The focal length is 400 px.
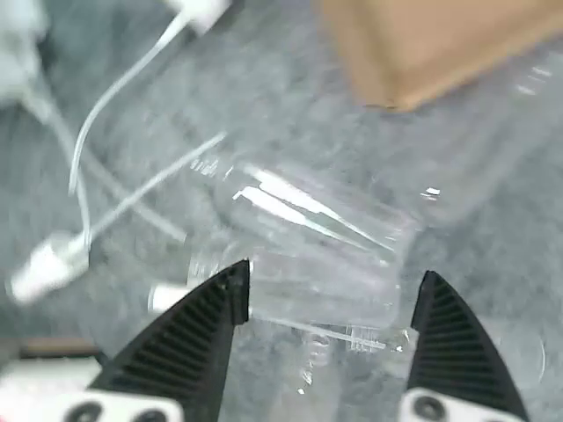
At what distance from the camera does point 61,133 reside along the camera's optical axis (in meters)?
0.208

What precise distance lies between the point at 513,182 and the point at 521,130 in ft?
0.101

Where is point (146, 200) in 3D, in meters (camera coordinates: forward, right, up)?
(0.222, -0.080, 0.006)

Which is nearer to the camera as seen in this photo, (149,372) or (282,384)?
(149,372)

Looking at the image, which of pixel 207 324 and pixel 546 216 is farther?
pixel 546 216

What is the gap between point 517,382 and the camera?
0.284m

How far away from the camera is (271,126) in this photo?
8.54 inches

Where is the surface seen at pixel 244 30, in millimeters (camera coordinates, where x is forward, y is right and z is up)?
(203, -23, 93)

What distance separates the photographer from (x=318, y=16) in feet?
0.668

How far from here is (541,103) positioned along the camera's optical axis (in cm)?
22.7

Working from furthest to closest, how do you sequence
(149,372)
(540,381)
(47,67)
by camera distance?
(540,381) → (47,67) → (149,372)

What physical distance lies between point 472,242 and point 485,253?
12mm

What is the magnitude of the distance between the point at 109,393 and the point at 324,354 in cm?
20.4

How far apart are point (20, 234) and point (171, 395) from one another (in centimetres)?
18.9

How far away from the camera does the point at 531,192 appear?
0.242 meters

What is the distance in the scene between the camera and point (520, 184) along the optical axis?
240 millimetres

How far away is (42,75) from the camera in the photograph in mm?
199

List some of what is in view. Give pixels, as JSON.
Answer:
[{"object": "clear bottle", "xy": [308, 238]}]
